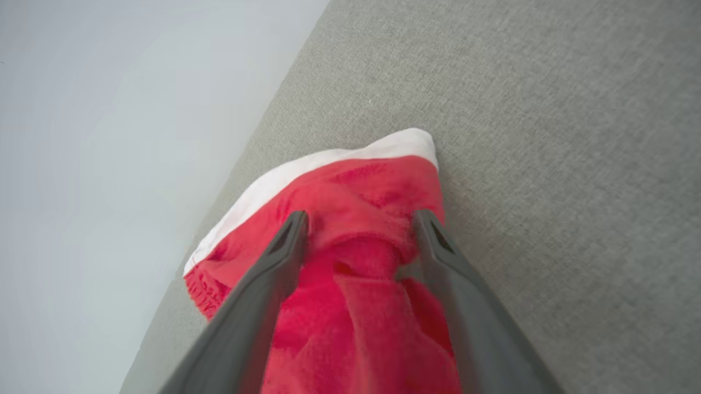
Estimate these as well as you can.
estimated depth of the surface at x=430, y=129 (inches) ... 6
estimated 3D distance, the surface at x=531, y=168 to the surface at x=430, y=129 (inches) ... 2
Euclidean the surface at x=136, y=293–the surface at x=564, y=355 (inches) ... 25
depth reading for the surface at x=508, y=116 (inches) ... 5
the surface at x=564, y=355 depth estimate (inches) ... 4
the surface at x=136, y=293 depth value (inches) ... 20
